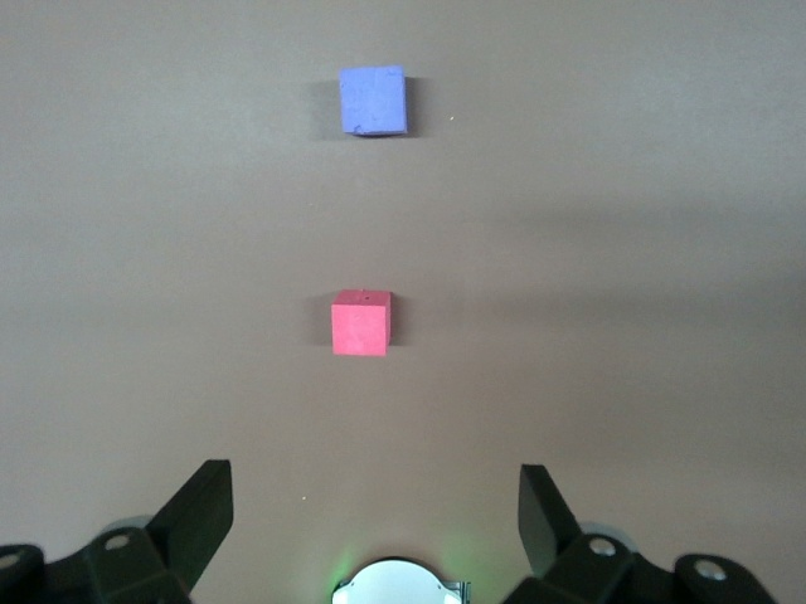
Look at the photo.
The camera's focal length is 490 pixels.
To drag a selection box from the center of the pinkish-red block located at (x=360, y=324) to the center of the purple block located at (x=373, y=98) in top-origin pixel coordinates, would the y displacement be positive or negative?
Negative

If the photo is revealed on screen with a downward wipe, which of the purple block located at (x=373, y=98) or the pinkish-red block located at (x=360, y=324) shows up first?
The purple block

